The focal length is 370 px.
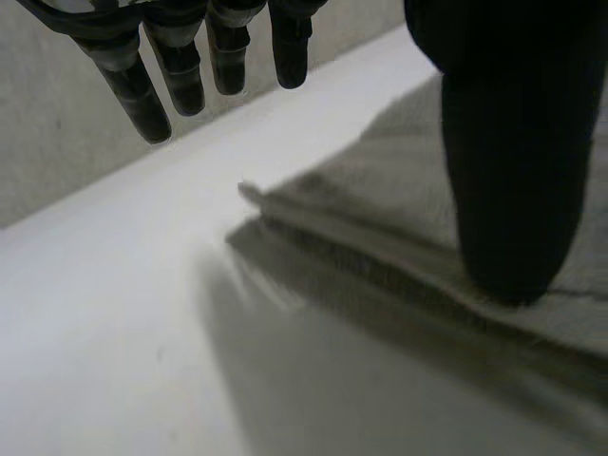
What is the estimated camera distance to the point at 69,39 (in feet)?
1.75

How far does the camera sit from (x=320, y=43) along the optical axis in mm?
692

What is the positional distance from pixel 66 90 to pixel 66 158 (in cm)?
10.2

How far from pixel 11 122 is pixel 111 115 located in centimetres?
13.2

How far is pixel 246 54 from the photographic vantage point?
0.64 metres

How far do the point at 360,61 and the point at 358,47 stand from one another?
8.8cm

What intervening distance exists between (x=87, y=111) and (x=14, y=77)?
95 mm

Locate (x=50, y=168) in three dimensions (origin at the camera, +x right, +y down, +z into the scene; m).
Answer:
(-0.398, -0.098, 0.579)

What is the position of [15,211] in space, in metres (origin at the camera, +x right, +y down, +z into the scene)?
(-0.453, -0.031, 0.578)

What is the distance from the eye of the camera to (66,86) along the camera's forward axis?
0.55m

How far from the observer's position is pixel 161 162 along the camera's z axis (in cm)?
56.6

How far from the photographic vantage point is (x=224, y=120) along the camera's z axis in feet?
2.08

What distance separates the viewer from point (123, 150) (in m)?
0.61

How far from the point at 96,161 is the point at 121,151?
41 mm

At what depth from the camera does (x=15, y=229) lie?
1.794ft

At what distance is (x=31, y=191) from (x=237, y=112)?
0.35 meters

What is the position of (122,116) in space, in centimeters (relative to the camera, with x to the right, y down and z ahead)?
(-29.4, -18.5, 59.5)

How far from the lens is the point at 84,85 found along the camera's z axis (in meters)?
0.56
